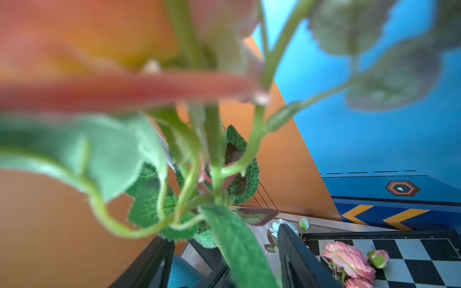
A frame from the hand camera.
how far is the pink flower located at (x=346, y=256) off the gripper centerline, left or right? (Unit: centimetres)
22.2 centimetres to the right
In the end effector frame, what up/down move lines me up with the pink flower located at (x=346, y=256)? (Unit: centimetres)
22.2 centimetres down
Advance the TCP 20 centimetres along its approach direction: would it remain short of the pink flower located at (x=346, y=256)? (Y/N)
N
